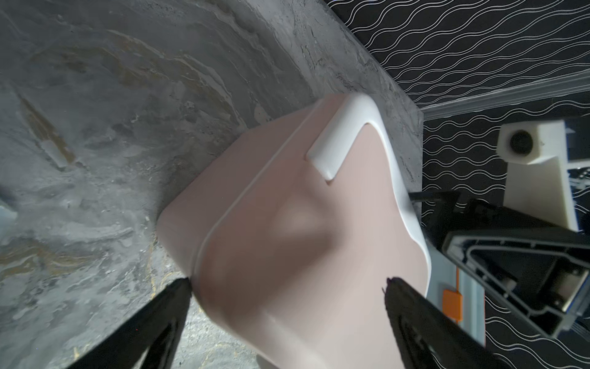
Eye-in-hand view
From the lens, the spot at pixel column 166, row 203 is about 19.3 cm away.
The straight-line distance between the spot at pixel column 157, row 98 and the spot at pixel column 417, row 352 is 24.2 cm.
The spot at pixel column 166, row 203 and the spot at pixel column 51, row 124 are 9.2 cm apart.
In this image, the depth of the spot at pixel column 156, row 348 is roughly 7.9 cm.
Between the spot at pixel column 514, row 21 and the spot at pixel column 156, row 348, the distance is 67.8 cm.
Along the camera's viewing axis, the spot at pixel column 166, row 32 is 19.5 cm out.
Between the spot at pixel column 51, row 124 and the spot at pixel column 417, row 352, the object deeper in the scene is the spot at pixel column 51, row 124.
Measured from the camera, the spot at pixel column 514, row 21 is 40.1 cm away.
